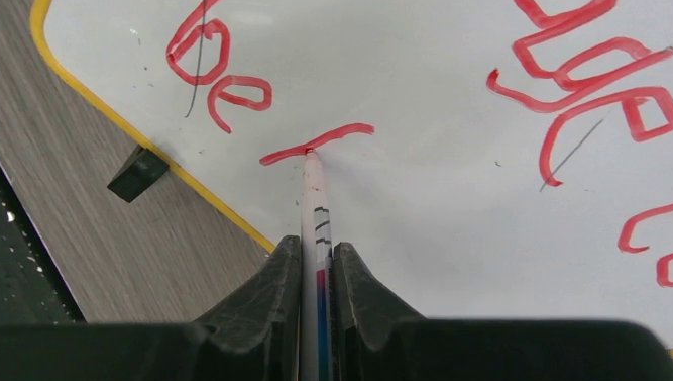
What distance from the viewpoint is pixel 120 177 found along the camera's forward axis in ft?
0.655

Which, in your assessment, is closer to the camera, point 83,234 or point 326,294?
point 326,294

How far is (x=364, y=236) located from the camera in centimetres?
20.6

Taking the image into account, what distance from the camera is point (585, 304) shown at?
0.619ft

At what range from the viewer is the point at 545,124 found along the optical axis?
0.147 m

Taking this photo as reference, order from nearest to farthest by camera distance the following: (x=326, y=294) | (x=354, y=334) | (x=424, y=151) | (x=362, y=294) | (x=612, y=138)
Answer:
(x=354, y=334) → (x=362, y=294) → (x=326, y=294) → (x=612, y=138) → (x=424, y=151)

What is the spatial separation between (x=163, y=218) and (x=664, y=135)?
22.9cm

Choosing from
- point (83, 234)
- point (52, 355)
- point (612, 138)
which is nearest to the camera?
point (52, 355)

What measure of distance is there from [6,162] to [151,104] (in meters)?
0.095

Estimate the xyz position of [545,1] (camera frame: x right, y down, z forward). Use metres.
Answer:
(0.059, -0.053, 0.125)

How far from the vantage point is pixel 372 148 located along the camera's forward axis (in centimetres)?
17.4

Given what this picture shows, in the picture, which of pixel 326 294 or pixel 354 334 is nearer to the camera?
pixel 354 334

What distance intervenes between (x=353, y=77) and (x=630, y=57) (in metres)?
0.084

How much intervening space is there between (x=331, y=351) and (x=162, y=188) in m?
0.170

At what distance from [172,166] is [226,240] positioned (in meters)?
0.060

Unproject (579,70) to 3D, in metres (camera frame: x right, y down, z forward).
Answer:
(0.074, -0.036, 0.133)

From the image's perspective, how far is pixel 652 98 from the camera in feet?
0.434

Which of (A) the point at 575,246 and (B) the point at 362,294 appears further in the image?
(A) the point at 575,246

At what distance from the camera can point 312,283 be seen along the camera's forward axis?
4.86 inches

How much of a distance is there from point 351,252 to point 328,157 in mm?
62

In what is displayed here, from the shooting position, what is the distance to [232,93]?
0.177 m

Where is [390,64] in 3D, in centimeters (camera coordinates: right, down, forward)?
(1.8, -4.3, 15.0)

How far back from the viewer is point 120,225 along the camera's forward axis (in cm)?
23.8
